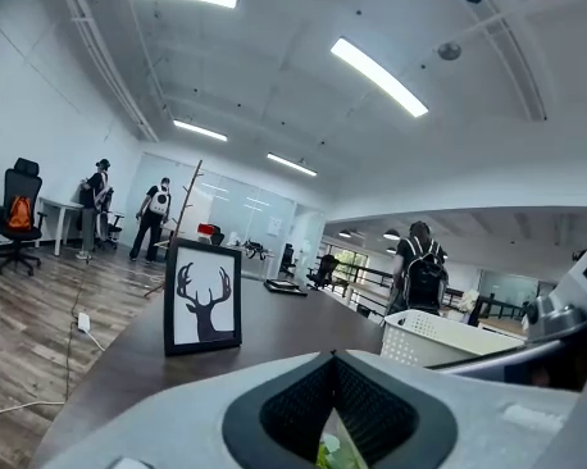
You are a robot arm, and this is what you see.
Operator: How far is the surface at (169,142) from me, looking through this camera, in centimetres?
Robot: 441.6 centimetres
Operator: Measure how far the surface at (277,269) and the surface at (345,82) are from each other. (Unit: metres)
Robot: 4.268 metres
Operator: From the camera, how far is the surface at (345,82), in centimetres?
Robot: 258.8 centimetres
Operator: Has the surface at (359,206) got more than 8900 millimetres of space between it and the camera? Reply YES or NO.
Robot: NO
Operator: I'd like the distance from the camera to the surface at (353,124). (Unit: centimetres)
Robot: 332.8 centimetres
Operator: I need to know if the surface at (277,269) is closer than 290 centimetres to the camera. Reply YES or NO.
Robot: NO
